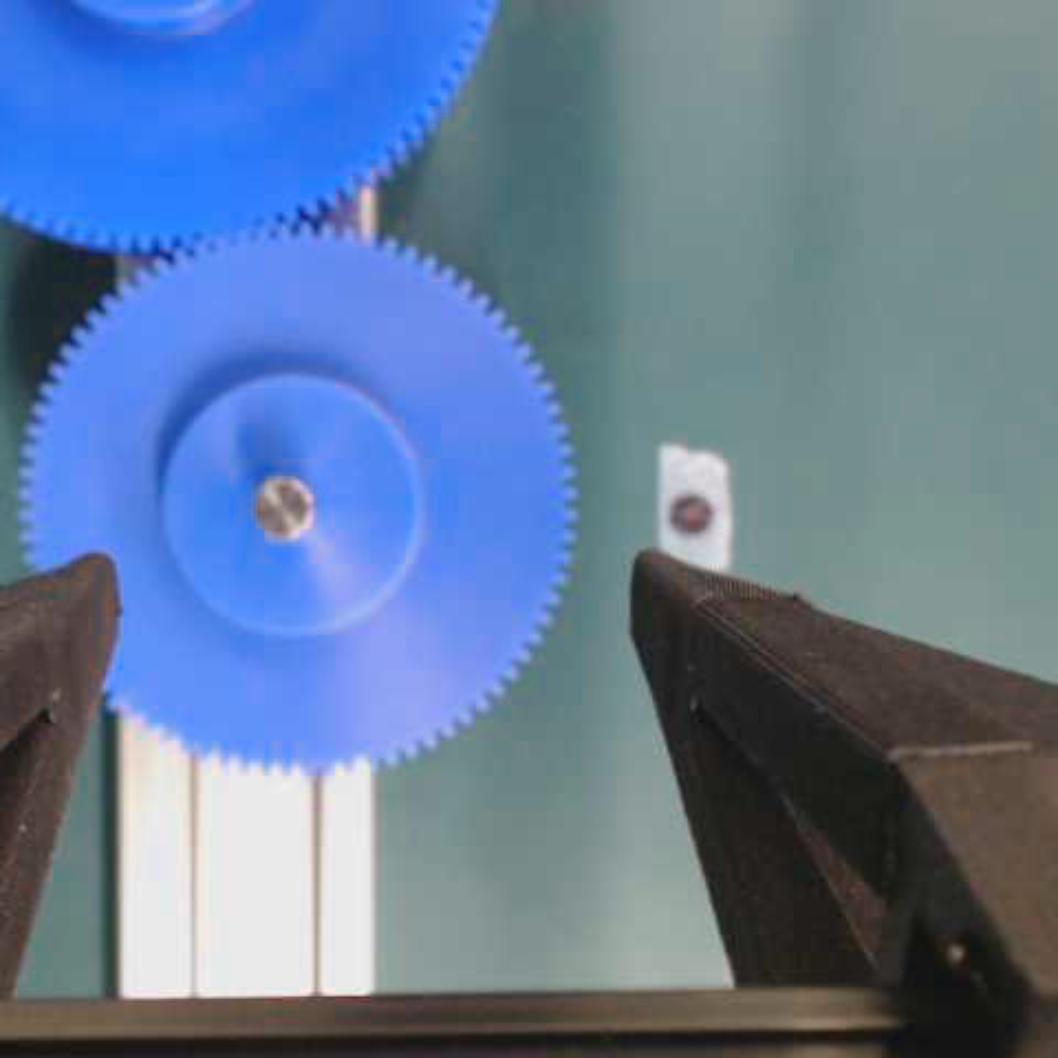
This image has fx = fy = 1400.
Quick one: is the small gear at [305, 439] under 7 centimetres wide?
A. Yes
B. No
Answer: B
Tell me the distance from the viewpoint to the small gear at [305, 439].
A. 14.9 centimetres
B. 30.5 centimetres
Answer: B
